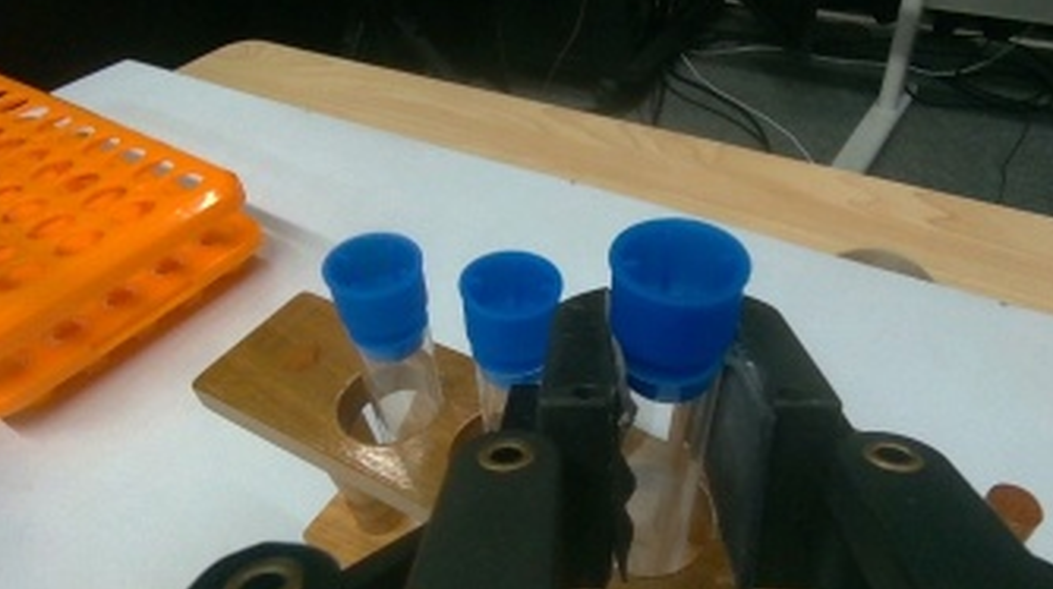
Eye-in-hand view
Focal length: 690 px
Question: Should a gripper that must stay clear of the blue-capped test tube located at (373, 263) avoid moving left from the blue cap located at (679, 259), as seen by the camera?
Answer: yes

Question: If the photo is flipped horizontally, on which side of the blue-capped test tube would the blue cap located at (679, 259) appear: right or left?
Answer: left

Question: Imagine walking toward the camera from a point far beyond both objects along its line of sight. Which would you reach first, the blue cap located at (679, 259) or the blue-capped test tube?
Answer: the blue-capped test tube

